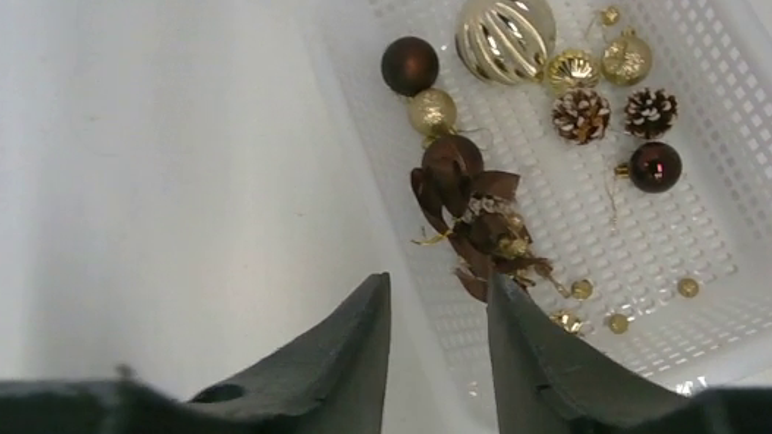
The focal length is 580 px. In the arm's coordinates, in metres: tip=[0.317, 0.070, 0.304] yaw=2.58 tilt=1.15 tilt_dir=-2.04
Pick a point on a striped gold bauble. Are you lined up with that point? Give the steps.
Striped gold bauble: at (504, 31)
Spot straight below the gripper: (523, 339)
Error right in the image ≈ 0.000 m
Error up in the image ≈ 0.215 m
Image right, in the arm's axes = (cos(yaw), sin(yaw)) = (cos(2.58), sin(2.58)) = (-0.846, 0.533)
Image up, in the arm's axes = (-sin(yaw), cos(yaw)) = (-0.533, -0.846)
Move = error right × image right + error up × image up = 0.000 × (-0.846, 0.533) + 0.215 × (-0.533, -0.846) = (-0.115, -0.182) m
Target = tip + move = (0.317, 0.070) + (-0.115, -0.182) = (0.202, -0.112) m
Length of the move = √((-0.115)² + (-0.182)²) = 0.215 m
Lined up (within 0.02 m)? 0.215 ≥ 0.02, so no
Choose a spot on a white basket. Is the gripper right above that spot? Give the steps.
White basket: at (743, 144)
Spot straight below the gripper: (523, 339)
Error right in the image ≈ 0.152 m
Error up in the image ≈ 0.121 m
Image right, in the arm's axes = (cos(yaw), sin(yaw)) = (cos(2.58), sin(2.58)) = (-0.846, 0.533)
Image up, in the arm's axes = (-sin(yaw), cos(yaw)) = (-0.533, -0.846)
Move = error right × image right + error up × image up = 0.152 × (-0.846, 0.533) + 0.121 × (-0.533, -0.846) = (-0.193, -0.021) m
Target = tip + move = (0.317, 0.070) + (-0.193, -0.021) = (0.124, 0.049) m
Length of the move = √((-0.193)² + (-0.021)²) = 0.194 m
Lined up (within 0.02 m)? 0.194 ≥ 0.02, so no
